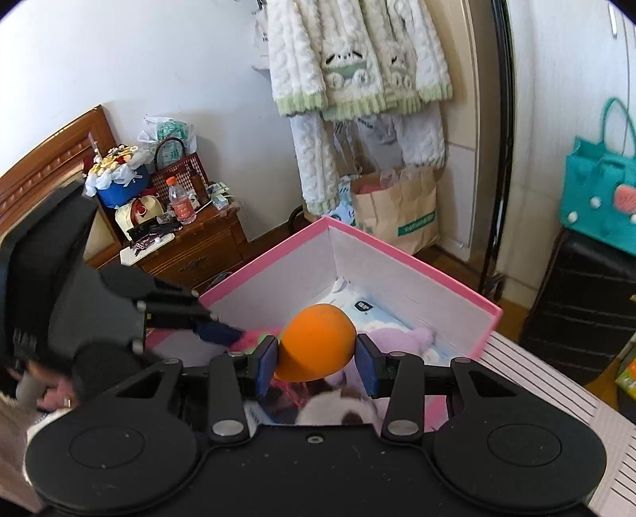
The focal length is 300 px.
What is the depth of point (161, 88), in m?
0.89
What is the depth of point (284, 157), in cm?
136.5
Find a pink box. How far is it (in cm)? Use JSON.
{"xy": [297, 273], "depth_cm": 32.3}
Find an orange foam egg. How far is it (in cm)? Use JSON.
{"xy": [317, 347], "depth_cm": 14.0}
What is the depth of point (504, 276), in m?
0.96
